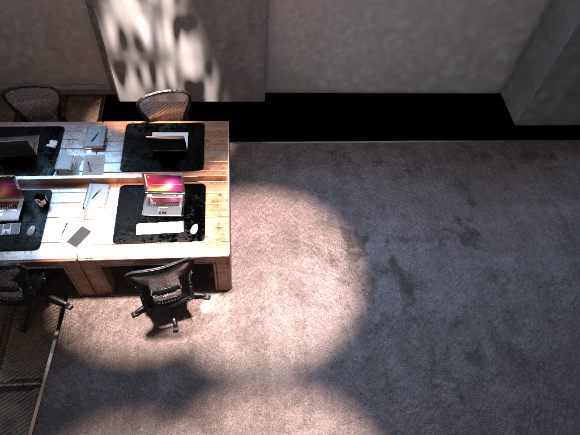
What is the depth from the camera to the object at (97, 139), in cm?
534.1
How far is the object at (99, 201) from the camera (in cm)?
488.7
